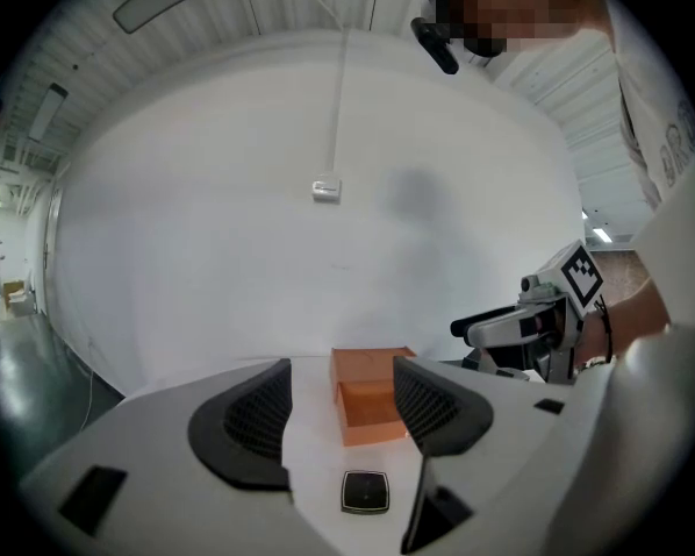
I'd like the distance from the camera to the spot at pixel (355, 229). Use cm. 56.5 centimeters
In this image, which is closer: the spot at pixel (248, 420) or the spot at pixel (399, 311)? the spot at pixel (248, 420)
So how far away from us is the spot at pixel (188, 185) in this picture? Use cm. 50.1 centimeters
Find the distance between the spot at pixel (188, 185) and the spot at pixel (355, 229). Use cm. 69.5 centimeters
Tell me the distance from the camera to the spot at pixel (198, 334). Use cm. 54.7 centimeters
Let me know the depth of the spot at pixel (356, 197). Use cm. 55.6 centimeters
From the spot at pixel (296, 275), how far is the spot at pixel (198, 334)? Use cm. 48.3 centimeters
